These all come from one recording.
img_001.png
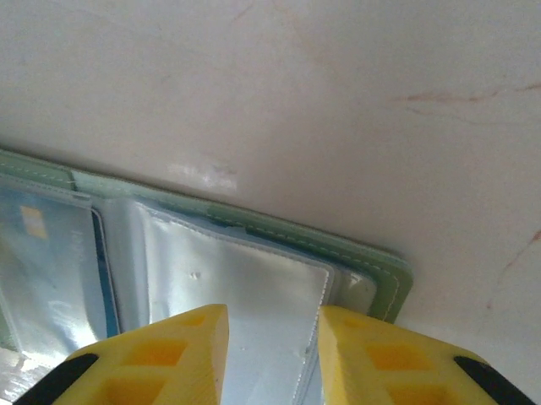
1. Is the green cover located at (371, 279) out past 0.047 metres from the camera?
Yes.
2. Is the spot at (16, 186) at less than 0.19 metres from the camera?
Yes.
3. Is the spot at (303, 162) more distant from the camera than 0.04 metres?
Yes.
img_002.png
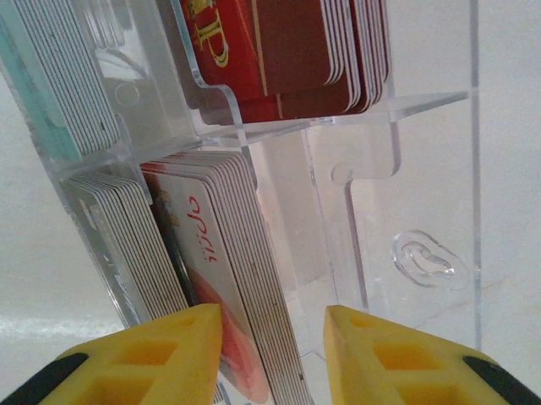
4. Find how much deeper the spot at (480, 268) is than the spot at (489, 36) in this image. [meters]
0.053
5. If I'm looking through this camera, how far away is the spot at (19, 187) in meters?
0.123
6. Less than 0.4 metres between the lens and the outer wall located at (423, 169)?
Yes.
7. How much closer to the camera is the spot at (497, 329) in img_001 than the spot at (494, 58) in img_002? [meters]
0.115
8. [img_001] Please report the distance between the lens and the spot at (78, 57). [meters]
0.087
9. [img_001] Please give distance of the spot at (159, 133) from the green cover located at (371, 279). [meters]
0.070
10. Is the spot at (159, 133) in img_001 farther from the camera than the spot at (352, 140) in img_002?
No.
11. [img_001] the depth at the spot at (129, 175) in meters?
0.099
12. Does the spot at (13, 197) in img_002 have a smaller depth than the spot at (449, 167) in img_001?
No.
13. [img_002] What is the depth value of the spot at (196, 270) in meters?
0.095
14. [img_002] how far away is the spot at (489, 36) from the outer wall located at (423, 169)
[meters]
0.088
